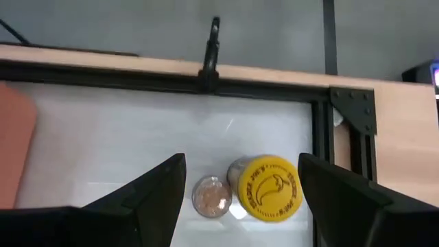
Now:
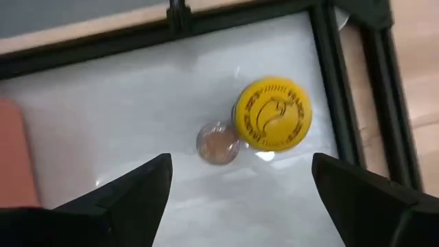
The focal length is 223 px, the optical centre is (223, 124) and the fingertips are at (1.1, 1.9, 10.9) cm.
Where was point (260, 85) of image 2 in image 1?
[266, 161]
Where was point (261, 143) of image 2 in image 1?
[255, 210]
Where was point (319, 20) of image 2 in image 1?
[319, 114]
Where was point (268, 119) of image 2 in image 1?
[267, 191]
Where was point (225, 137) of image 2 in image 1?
[220, 194]
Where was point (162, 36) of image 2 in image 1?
[188, 88]
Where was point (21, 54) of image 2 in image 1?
[57, 67]
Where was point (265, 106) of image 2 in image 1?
[266, 180]
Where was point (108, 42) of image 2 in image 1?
[139, 79]
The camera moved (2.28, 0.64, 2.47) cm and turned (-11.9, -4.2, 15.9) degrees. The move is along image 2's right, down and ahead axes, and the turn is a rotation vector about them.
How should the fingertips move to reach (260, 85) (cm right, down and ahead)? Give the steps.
Match in image 1: (266, 161)
Lens distortion: small
Corrected for the turn = (266, 161) rotated by (11.9, 4.2, -15.9) degrees = (285, 100)
Disparity in x = 285 - 260 = 25 px
Pixels from centre = 285 - 223 = 62 px
Depth = (focal length × move right - pixels from centre × move ahead) / disparity = (223 × 2.28 - 62 × 2.47) / 25 = (508.44 - 153.14) / 25 = 355.3 / 25 = 14.2 cm
Right of the camera = (x - centre x) × depth / focal length = (260 - 223) × 14.2 / 223 = 2.4 cm
Down from the camera = (y - centre y) × depth / focal length = (85 - 124) × 14.2 / 223 = -2.5 cm
Offset = (right, down, depth) - fingertips = (2.4, -2.5, 14.2) - (1.1, 1.9, 10.9) = (1.3, -4.4, 3.3) cm
Between the fingers? no
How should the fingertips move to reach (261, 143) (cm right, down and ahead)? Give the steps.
Match in image 1: (255, 210)
Lens distortion: small
Corrected for the turn = (255, 210) rotated by (11.9, 4.2, -15.9) degrees = (285, 148)
Disparity in x = 285 - 261 = 24 px
Pixels from centre = 285 - 223 = 62 px
Depth = (focal length × move right - pixels from centre × move ahead) / disparity = (223 × 2.28 - 62 × 2.47) / 24 = (508.44 - 153.14) / 24 = 355.3 / 24 = 14.8 cm
Right of the camera = (x - centre x) × depth / focal length = (261 - 223) × 14.8 / 223 = 2.5 cm
Down from the camera = (y - centre y) × depth / focal length = (143 - 124) × 14.8 / 223 = 1.3 cm
Offset = (right, down, depth) - fingertips = (2.5, 1.3, 14.8) - (1.1, 1.9, 10.9) = (1.4, -0.6, 3.9) cm
Between the fingers? no
